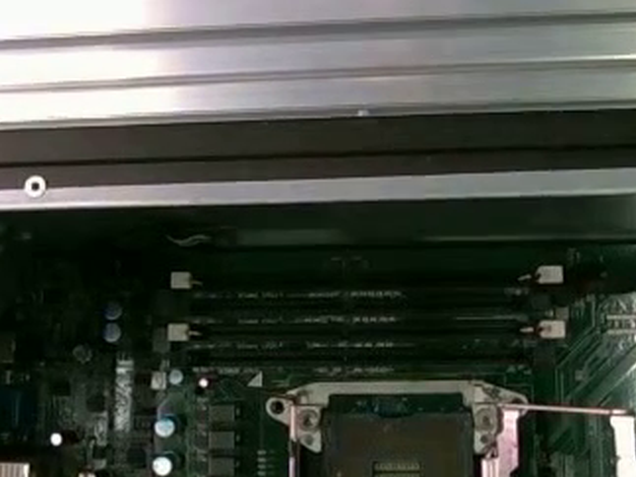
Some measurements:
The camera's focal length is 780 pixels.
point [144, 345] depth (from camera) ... 320 mm.
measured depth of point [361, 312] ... 313 mm.
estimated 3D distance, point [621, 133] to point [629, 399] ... 170 mm.
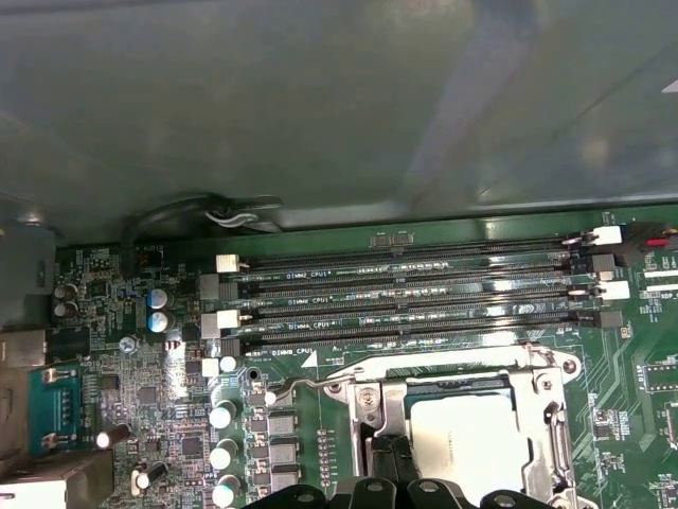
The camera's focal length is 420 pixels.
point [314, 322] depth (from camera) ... 169 mm.
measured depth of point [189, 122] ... 80 mm.
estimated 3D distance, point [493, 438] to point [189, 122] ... 149 mm.
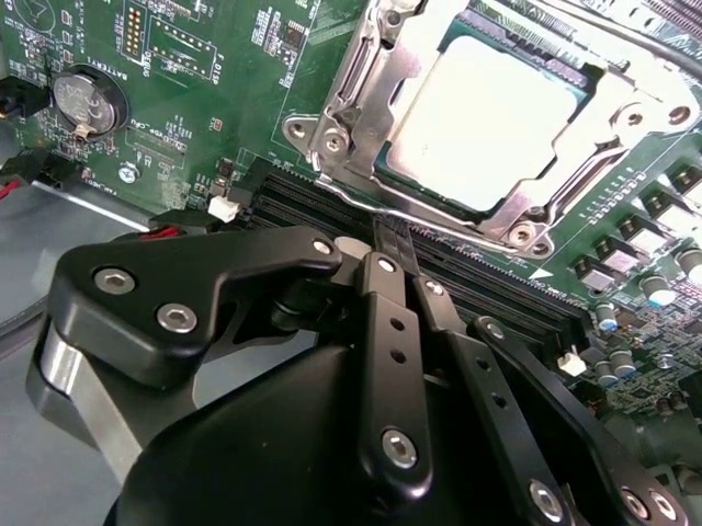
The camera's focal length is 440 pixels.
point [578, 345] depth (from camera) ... 164 mm.
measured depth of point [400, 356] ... 85 mm.
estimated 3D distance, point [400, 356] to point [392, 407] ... 16 mm.
